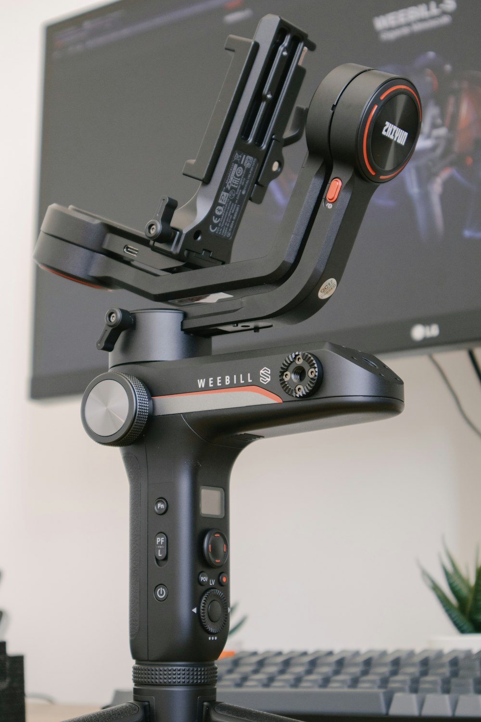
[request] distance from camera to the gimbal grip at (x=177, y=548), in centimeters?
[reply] ~58.4cm
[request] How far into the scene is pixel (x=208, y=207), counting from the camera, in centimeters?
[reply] ~63.1cm
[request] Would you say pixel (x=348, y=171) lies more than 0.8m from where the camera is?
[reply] no
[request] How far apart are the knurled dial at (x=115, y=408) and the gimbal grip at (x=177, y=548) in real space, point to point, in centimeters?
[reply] ~7.3cm
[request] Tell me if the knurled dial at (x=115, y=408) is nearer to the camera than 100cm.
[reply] yes
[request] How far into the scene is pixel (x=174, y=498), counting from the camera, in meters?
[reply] ~0.591m
